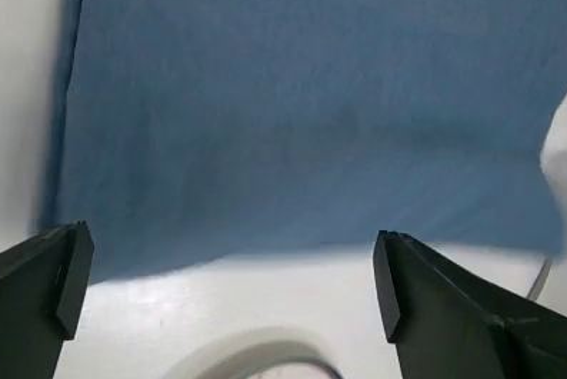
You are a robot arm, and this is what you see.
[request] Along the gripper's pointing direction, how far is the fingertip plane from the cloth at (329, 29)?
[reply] About 21.0 centimeters, forward only.
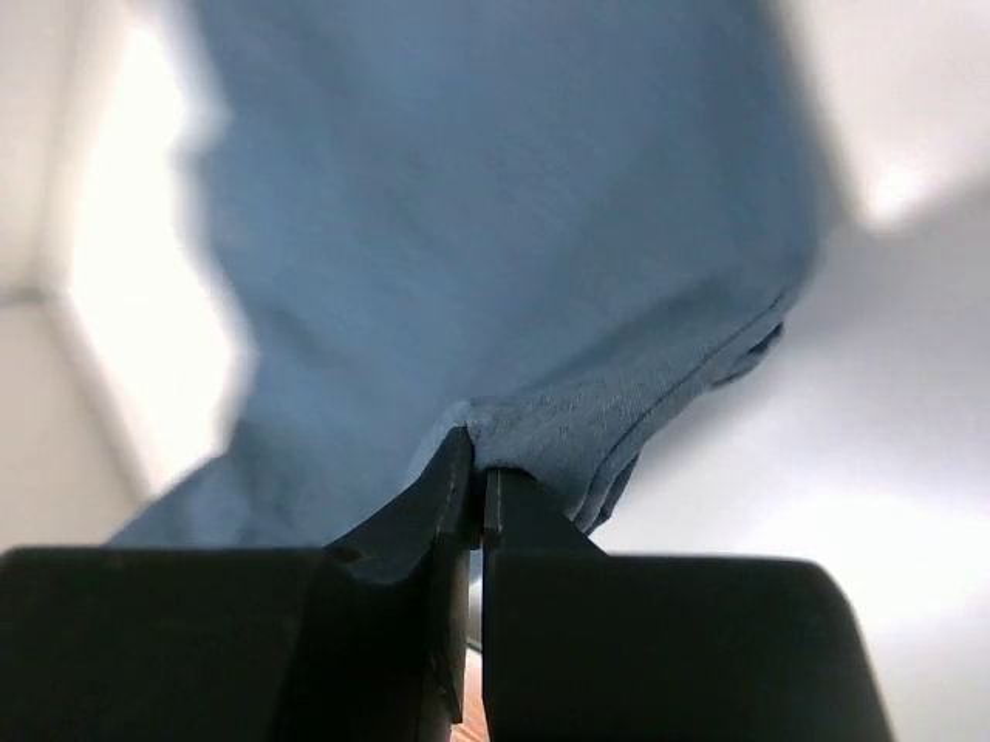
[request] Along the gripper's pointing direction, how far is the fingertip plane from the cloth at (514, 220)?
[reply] About 12.5 centimeters, forward only.
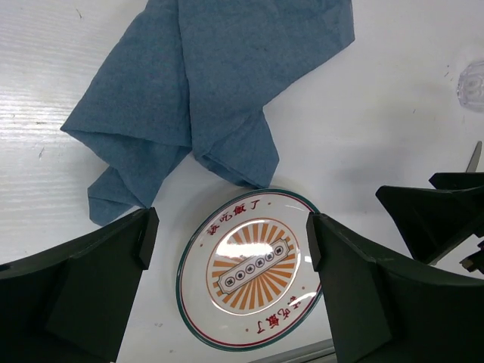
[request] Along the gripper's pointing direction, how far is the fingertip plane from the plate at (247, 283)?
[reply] About 5.3 centimeters, forward only.
